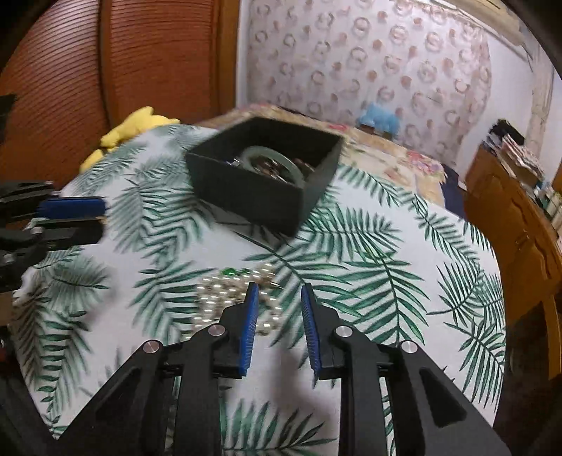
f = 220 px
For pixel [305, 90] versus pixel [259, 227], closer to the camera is pixel [259, 227].
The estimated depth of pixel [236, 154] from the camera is 0.26 metres.
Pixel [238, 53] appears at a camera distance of 1.61 metres.
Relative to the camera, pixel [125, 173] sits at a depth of 0.26 metres.
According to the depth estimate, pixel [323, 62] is 1.44 metres from the camera.
